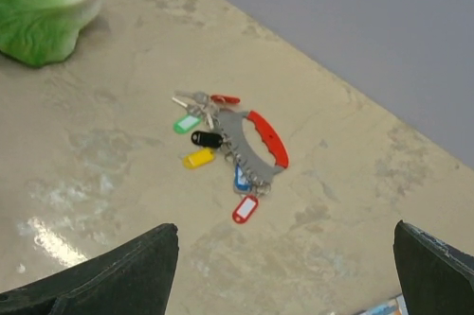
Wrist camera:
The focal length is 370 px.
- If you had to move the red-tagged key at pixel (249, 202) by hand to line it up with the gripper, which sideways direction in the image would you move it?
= right
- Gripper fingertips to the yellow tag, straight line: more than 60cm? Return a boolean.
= false
